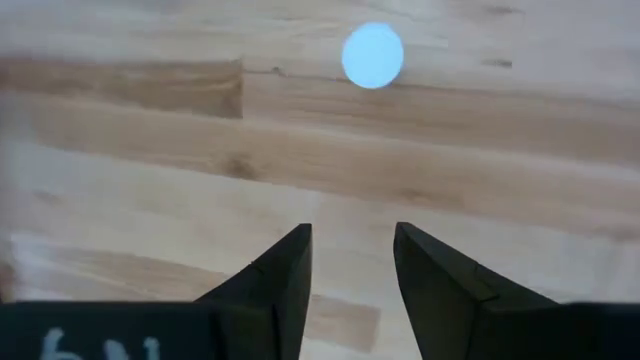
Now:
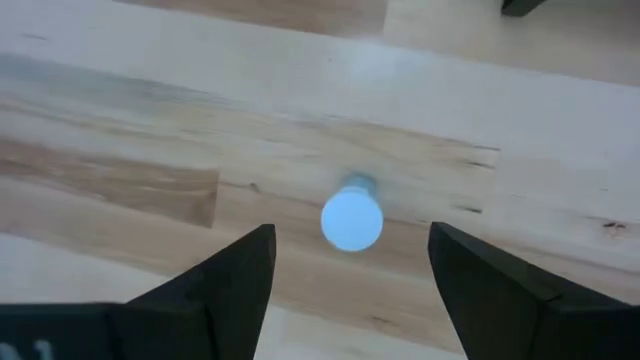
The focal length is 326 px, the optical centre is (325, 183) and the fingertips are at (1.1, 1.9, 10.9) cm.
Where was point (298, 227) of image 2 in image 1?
[324, 107]
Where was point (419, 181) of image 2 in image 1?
[443, 41]
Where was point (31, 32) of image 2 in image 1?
out of view
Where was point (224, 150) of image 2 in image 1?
[243, 37]
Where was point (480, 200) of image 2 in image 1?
[508, 53]
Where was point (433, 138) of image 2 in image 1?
out of view
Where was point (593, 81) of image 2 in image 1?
out of view
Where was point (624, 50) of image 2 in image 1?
out of view
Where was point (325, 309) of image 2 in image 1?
[358, 187]
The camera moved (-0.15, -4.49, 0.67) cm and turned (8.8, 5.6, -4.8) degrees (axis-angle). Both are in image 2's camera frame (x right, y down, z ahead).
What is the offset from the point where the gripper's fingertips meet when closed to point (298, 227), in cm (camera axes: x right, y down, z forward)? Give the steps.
In image 1: (324, 107)
Lens distortion: small
With the camera's turn undone = (324, 107) rotated by (-8.8, -5.6, 4.8) degrees = (297, 157)
Parallax in y = 157 - 227 = -70 px
Pixels from centre = 157 - 183 = -26 px
Depth = (focal length * move down - pixels from centre * move ahead) / parallax = (326 * (-4.49) - (-26) * 0.67) / (-70) = (-1463.74 - (-17.42)) / (-70) = -1446.32 / (-70) = 20.7 cm
Right of the camera = (x - centre x) * depth / focal length = (298 - 325) * 20.7 / 326 = -1.7 cm
Down from the camera = (y - centre y) * depth / focal length = (227 - 183) * 20.7 / 326 = 2.8 cm
From the fingertips = (right, down, depth) - fingertips = (-1.7, 2.8, 20.7) - (1.1, 1.9, 10.9) = (-2.8, 0.9, 9.8) cm
Is that point where the fingertips would close? no
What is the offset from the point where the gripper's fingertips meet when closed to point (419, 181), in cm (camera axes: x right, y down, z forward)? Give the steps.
In image 1: (443, 41)
Lens distortion: small
With the camera's turn undone = (443, 41) rotated by (-8.8, -5.6, 4.8) degrees = (412, 109)
Parallax in y = 109 - 181 = -72 px
Pixels from centre = 109 - 183 = -74 px
Depth = (focal length * move down - pixels from centre * move ahead) / parallax = (326 * (-4.49) - (-74) * 0.67) / (-72) = (-1463.74 - (-49.58)) / (-72) = -1414.16 / (-72) = 19.6 cm
Right of the camera = (x - centre x) * depth / focal length = (419 - 325) * 19.6 / 326 = 5.7 cm
Down from the camera = (y - centre y) * depth / focal length = (181 - 183) * 19.6 / 326 = -0.1 cm
From the fingertips = (right, down, depth) - fingertips = (5.7, -0.1, 19.6) - (1.1, 1.9, 10.9) = (4.6, -2.0, 8.7) cm
Is that point where the fingertips would close? no
